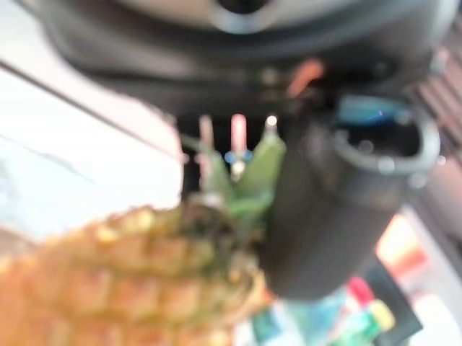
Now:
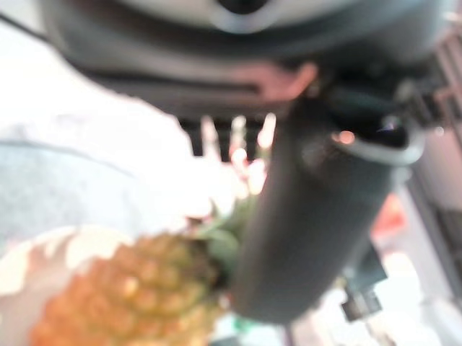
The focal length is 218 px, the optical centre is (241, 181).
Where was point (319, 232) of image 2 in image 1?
on the gripper
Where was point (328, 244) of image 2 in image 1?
on the gripper
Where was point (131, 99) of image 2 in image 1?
on the gripper
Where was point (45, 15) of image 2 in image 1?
on the gripper
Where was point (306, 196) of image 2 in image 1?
on the gripper
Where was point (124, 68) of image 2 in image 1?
on the gripper
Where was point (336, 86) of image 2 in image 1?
on the gripper
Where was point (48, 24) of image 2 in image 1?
on the gripper
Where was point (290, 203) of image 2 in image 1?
on the gripper
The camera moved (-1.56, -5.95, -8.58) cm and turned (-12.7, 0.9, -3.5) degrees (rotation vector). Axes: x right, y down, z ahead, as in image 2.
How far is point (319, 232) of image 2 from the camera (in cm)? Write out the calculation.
In image 1: it moves with the camera, so can't triangulate
Depth: about 6.7 cm
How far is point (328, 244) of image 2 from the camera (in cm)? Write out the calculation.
In image 1: it moves with the camera, so can't triangulate
Depth: about 6.9 cm
